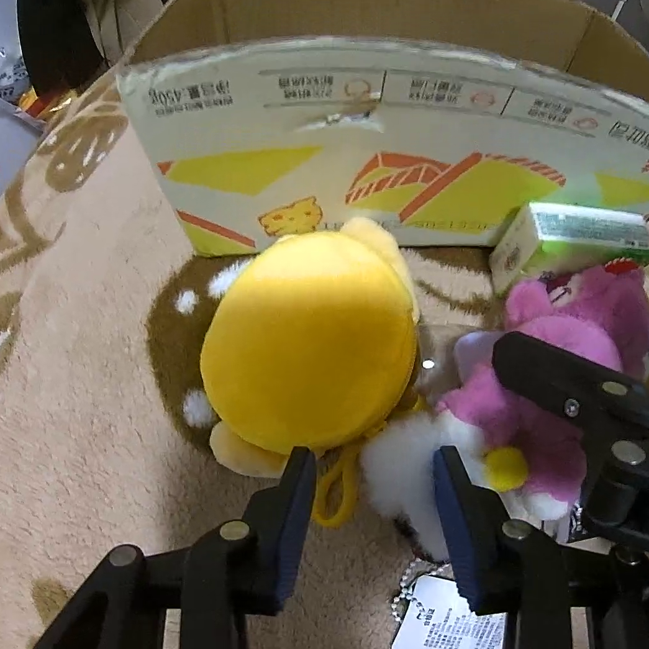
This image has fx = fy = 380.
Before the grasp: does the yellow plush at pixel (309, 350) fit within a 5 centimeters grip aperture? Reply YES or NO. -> NO.
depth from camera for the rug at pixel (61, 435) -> Around 14.1 centimeters.
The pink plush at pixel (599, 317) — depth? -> Around 13.2 centimeters.
